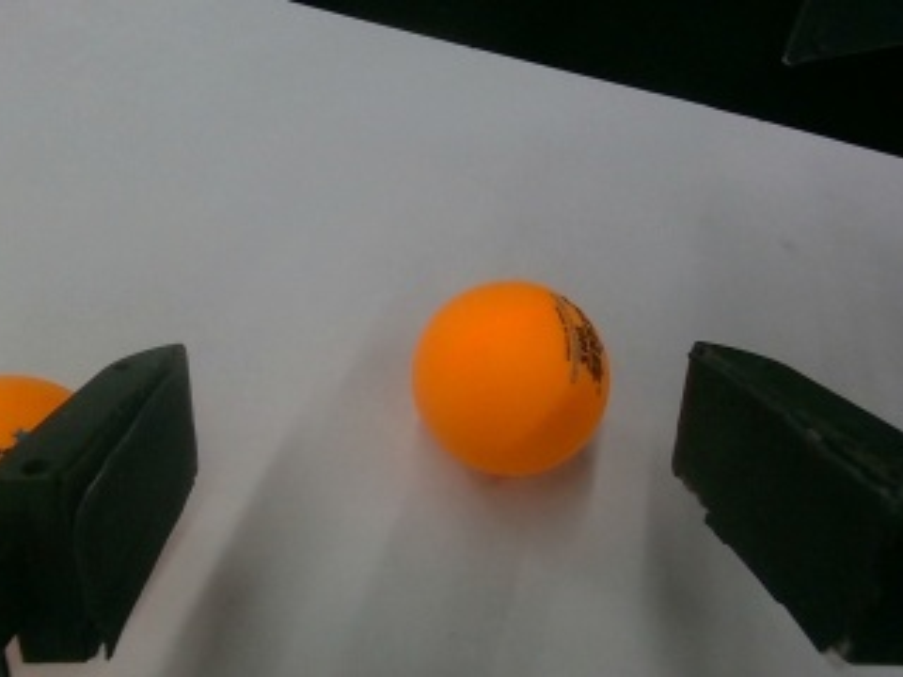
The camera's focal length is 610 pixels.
> Teleop here, how wide is the orange ball so I can set the jaws?
a) 2 centimeters
b) 4 centimeters
b
> Please compare the orange ball and the white table cover and say which is nearer to the camera.
a) the orange ball
b) the white table cover
a
